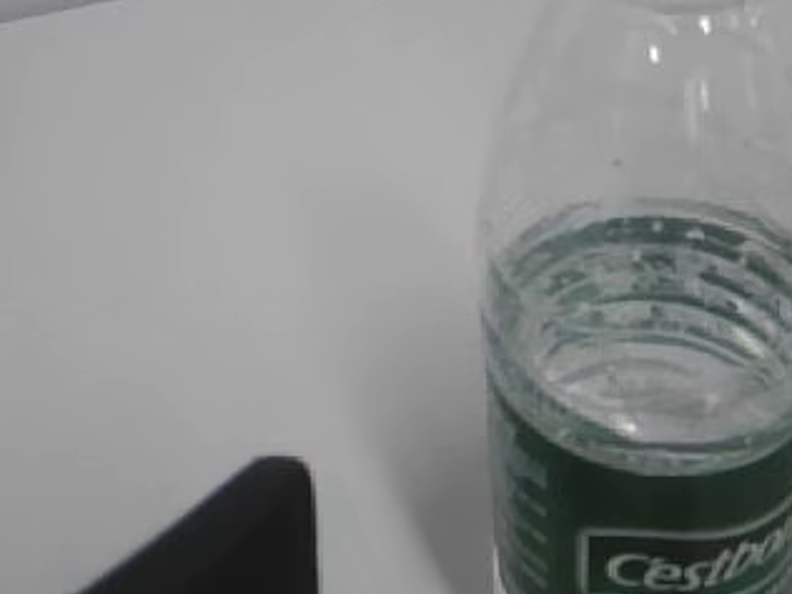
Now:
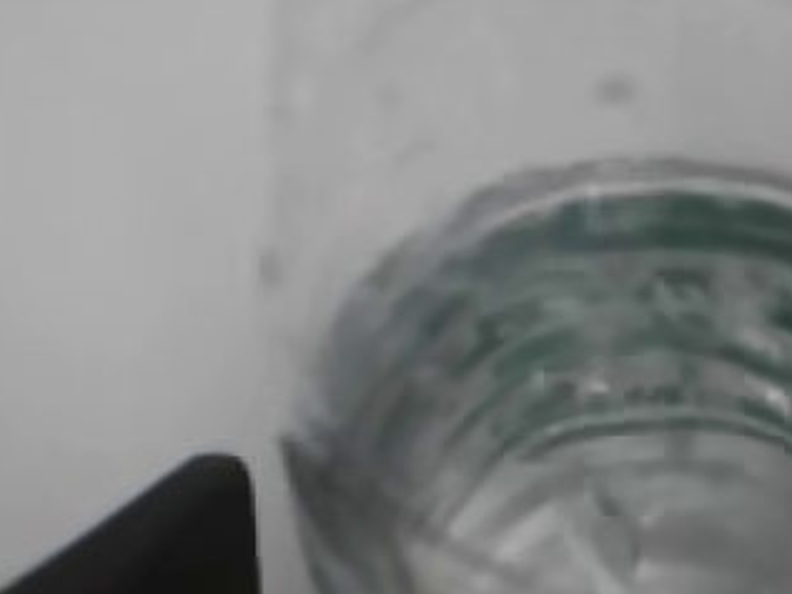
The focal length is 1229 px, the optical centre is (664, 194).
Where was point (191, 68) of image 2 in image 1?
[331, 143]
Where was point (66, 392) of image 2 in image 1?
[270, 353]
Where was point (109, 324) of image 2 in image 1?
[292, 312]
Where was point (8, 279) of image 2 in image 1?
[223, 283]
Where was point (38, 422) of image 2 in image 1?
[254, 371]
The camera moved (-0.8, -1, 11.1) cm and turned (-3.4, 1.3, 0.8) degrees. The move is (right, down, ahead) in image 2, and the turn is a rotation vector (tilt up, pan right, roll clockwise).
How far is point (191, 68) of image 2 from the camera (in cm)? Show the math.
In image 1: (331, 143)
Lens distortion: small
With the camera's turn undone = (331, 143) rotated by (3.4, -1.3, -0.8) degrees = (298, 74)
Shift in x = 298 − 191 = 107 px
Pixels from centre = 298 − 664 = -366 px
Depth = (focal length × move right − pixels from centre × move ahead) ÷ shift = (1229 × (-0.8) − (-366) × 11.1) ÷ 107 = (-983.2 − (-4062.6)) ÷ 107 = 3079.4 ÷ 107 = 28.8 cm
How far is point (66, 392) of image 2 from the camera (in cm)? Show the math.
In image 1: (270, 353)
Lens distortion: small
With the camera's turn undone = (270, 353) rotated by (3.4, -1.3, -0.8) degrees = (243, 286)
Shift in x = 243 − 66 = 177 px
Pixels from centre = 243 − 664 = -421 px
Depth = (focal length × move right − pixels from centre × move ahead) ÷ shift = (1229 × (-0.8) − (-421) × 11.1) ÷ 177 = (-983.2 − (-4673.1)) ÷ 177 = 3689.9 ÷ 177 = 20.8 cm
